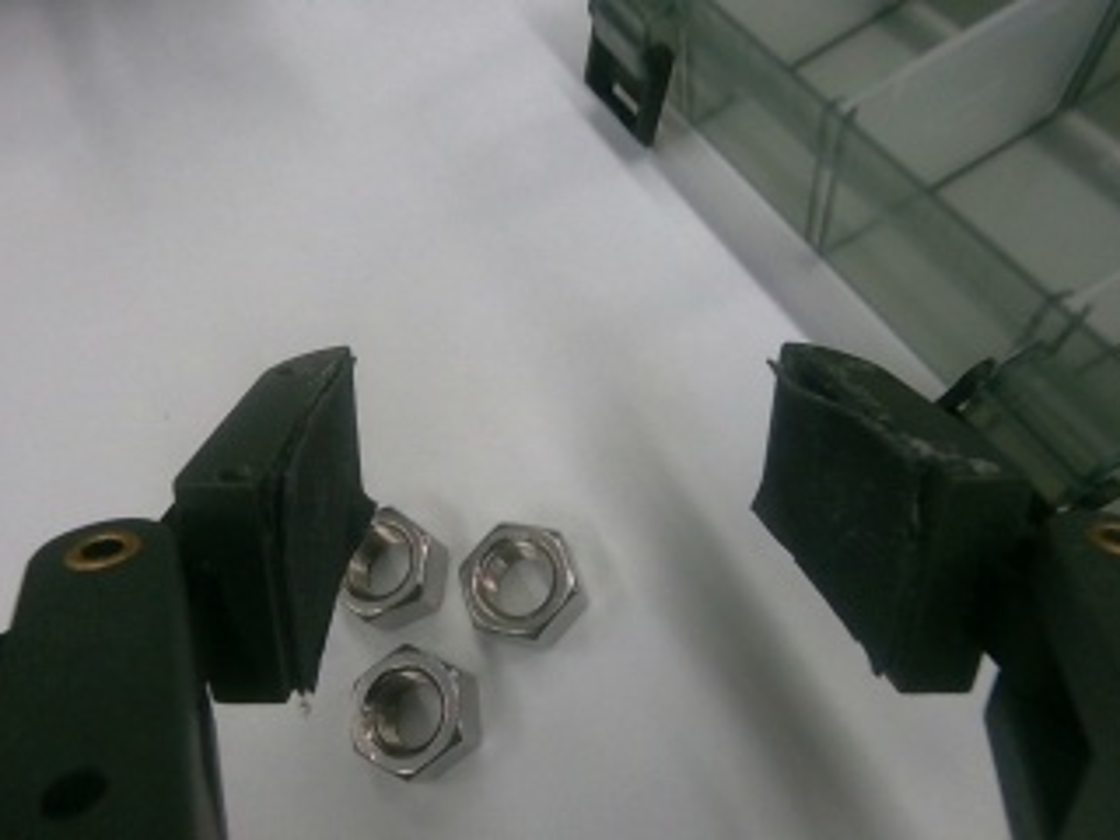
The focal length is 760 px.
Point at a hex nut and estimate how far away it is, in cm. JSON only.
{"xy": [390, 603], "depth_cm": 13.9}
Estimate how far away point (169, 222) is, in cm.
21.8
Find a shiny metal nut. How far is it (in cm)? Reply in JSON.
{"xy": [414, 698], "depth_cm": 13.8}
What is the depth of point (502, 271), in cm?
18.0
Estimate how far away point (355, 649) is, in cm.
15.0
